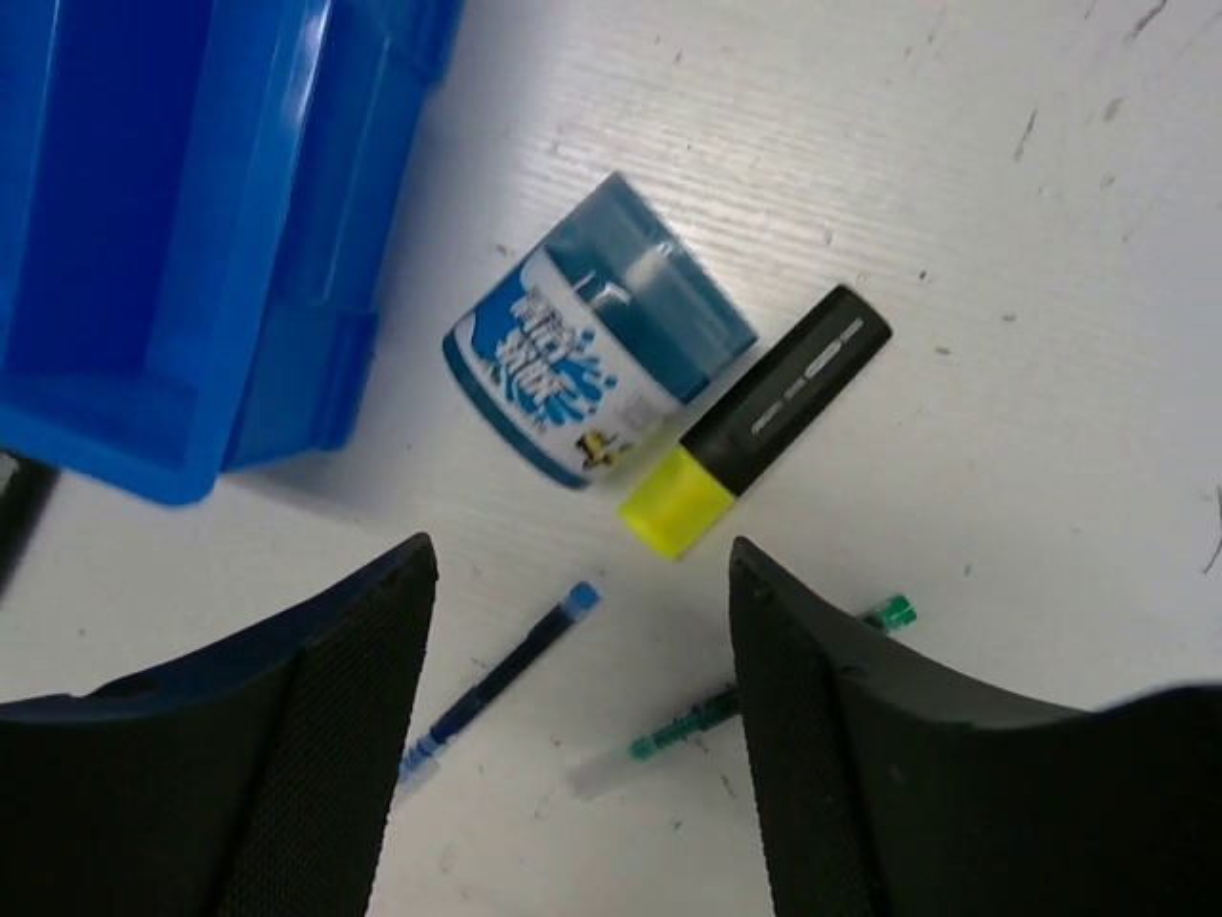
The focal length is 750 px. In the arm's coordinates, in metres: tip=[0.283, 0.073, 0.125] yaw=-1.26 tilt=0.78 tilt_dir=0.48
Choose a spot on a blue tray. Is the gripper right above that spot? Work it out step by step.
Blue tray: pixel (205, 151)
Going straight down, the gripper lands at: (643, 481)
Gap right in the picture ≈ -0.159 m
Gap up in the picture ≈ 0.113 m
Picture right, in the arm's axes = (cos(yaw), sin(yaw)) = (cos(-1.26), sin(-1.26)) = (0.306, -0.952)
Picture up, in the arm's axes = (-sin(yaw), cos(yaw)) = (0.952, 0.306)
Move = gap right × picture right + gap up × picture up = -0.159 × (0.306, -0.952) + 0.113 × (0.952, 0.306) = (0.059, 0.186) m
Target = tip + move = (0.283, 0.073) + (0.059, 0.186) = (0.342, 0.259) m
Length of the move = √(0.059² + 0.186²) = 0.195 m
Lined up (within 0.02 m)? 0.195 ≥ 0.02, so no
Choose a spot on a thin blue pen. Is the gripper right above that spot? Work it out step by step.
Thin blue pen: pixel (417, 765)
Going straight down, the gripper lands at: (643, 481)
Gap right in the picture ≈ -0.089 m
Gap up in the picture ≈ -0.117 m
Picture right, in the arm's axes = (cos(yaw), sin(yaw)) = (cos(-1.26), sin(-1.26)) = (0.306, -0.952)
Picture up, in the arm's axes = (-sin(yaw), cos(yaw)) = (0.952, 0.306)
Move = gap right × picture right + gap up × picture up = -0.089 × (0.306, -0.952) + (-0.117) × (0.952, 0.306) = (-0.139, 0.049) m
Target = tip + move = (0.283, 0.073) + (-0.139, 0.049) = (0.144, 0.122) m
Length of the move = √((-0.139)² + 0.049²) = 0.147 m
Lined up (within 0.02 m)? 0.147 ≥ 0.02, so no
